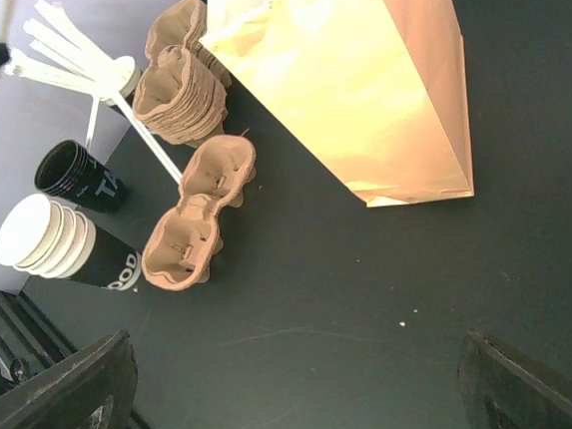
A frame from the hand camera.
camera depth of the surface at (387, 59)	234 millimeters
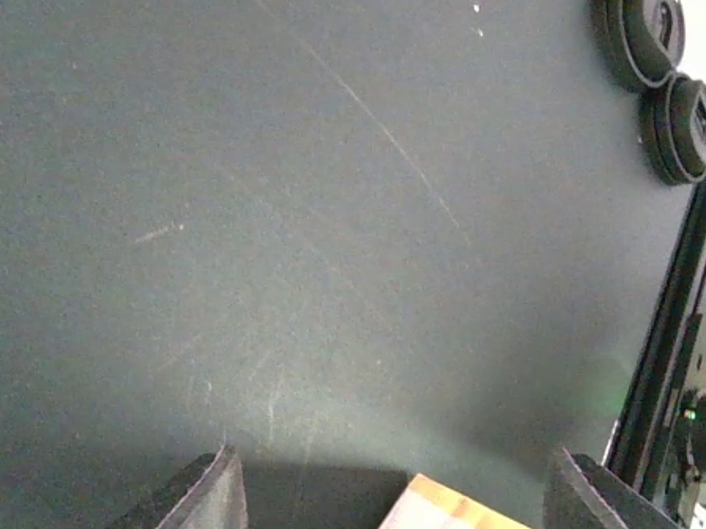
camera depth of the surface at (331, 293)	250 millimeters
